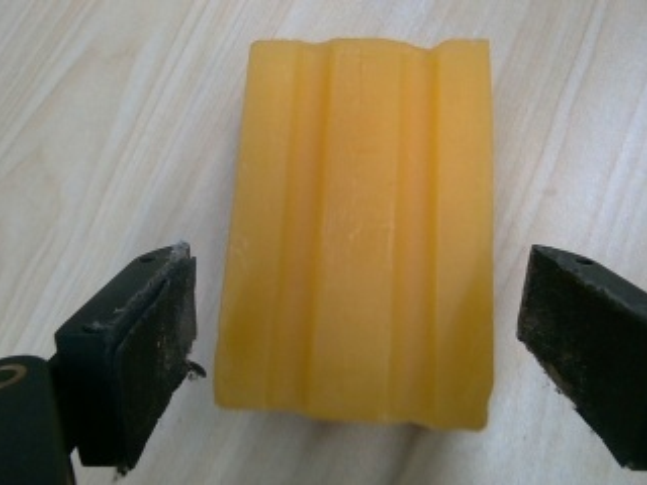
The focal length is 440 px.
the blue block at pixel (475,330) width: blue block not found
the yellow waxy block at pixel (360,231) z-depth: 4.5 inches
